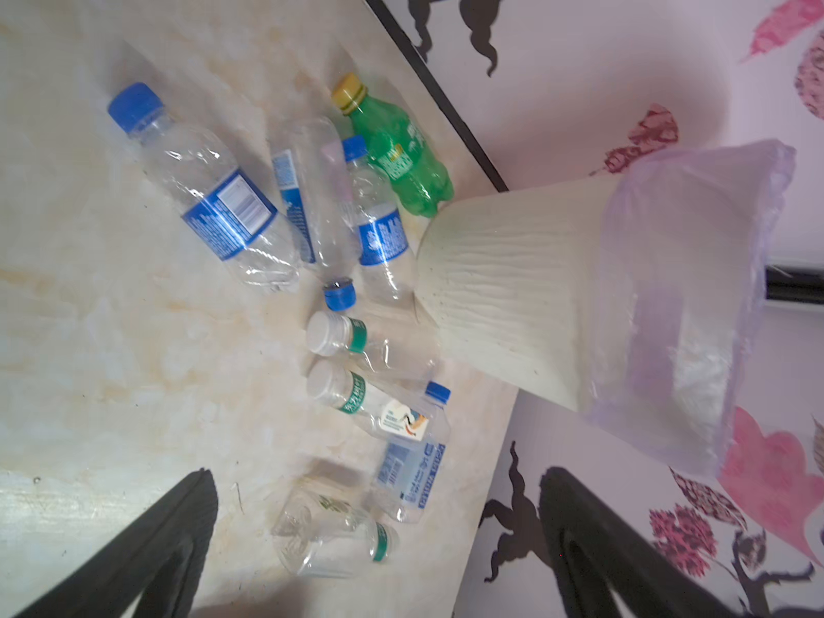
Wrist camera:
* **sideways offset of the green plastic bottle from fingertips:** 3.1 centimetres to the right
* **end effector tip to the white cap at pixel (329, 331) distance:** 23.6 centimetres
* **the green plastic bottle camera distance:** 34.4 centimetres
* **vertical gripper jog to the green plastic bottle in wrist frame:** 4.9 centimetres up
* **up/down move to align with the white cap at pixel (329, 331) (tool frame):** 8.7 centimetres down
